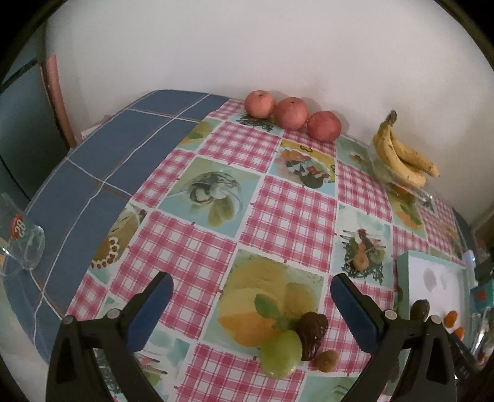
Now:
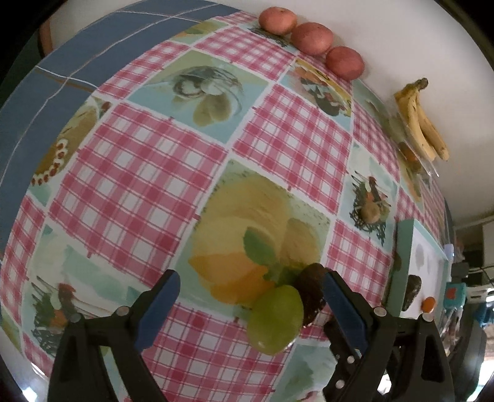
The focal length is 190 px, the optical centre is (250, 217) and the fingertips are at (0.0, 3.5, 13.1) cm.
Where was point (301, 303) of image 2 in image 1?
[299, 340]
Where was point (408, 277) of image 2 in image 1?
[414, 303]
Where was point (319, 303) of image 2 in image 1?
[315, 339]
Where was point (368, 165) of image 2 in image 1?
[356, 220]
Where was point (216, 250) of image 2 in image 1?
[236, 311]
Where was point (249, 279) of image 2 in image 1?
[261, 328]
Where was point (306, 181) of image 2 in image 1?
[299, 253]
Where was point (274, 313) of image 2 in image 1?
[280, 348]
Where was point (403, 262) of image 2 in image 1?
[404, 293]
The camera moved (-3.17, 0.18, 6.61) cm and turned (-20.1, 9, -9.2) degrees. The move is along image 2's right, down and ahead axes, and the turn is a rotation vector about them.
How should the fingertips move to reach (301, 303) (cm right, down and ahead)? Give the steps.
Same point in image 1: (299, 340)
Lens distortion: large, but it has little effect on this depth
Corrected for the turn = (299, 340) rotated by (20.1, -9, 9.2) degrees = (251, 262)
Disparity in x = 251 - 301 = -50 px
Pixels from centre = 251 - 250 = 1 px
Depth = (focal length * move right - pixels from centre * move ahead) / disparity = (190 * (-3.17) - 1 * 6.61) / (-50) = (-602.3 - 6.61) / (-50) = -608.91 / (-50) = 12.2 cm
Right of the camera: about 3.7 cm
Down from the camera: about 6.1 cm
From the fingertips = (right, down, depth) - fingertips = (3.7, 6.1, 12.2) - (0.0, 3.5, 13.1) = (3.7, 2.6, -0.9) cm
If I closed now, would that point be between the fingertips? no
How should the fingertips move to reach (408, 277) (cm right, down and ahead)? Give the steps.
Same point in image 1: (414, 303)
Lens distortion: too large to triangulate
Estimated depth: about 19.5 cm
Right of the camera: about 23.2 cm
Down from the camera: about 8.7 cm
From the fingertips = (right, down, depth) - fingertips = (23.2, 8.7, 19.5) - (0.0, 3.5, 13.1) = (23.2, 5.2, 6.4) cm
If I closed now, would that point be between the fingertips? no
